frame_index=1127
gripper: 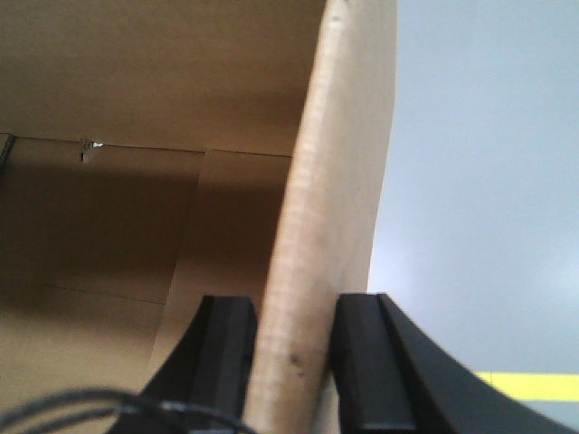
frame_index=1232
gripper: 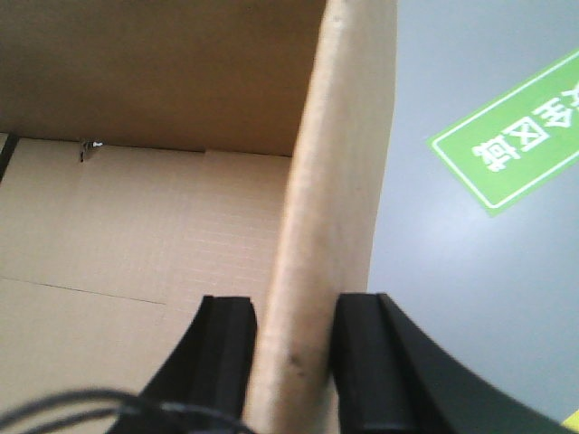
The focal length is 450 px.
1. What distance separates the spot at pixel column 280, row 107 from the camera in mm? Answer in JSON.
{"estimate_mm": 274}
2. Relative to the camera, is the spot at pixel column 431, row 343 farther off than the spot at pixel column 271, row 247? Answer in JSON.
{"estimate": false}
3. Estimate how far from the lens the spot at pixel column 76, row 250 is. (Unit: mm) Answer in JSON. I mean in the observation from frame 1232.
{"estimate_mm": 368}
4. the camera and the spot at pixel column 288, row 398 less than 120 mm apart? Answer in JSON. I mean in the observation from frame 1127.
{"estimate": true}
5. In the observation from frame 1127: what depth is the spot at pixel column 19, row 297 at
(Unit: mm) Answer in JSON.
{"estimate_mm": 367}
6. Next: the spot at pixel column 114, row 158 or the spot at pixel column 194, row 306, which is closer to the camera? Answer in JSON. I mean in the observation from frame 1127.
{"estimate": "spot at pixel column 194, row 306"}
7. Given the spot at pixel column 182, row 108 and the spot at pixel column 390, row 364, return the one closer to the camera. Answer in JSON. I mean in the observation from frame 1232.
{"estimate": "spot at pixel column 390, row 364"}
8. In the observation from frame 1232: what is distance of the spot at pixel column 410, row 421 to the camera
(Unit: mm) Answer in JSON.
{"estimate_mm": 74}
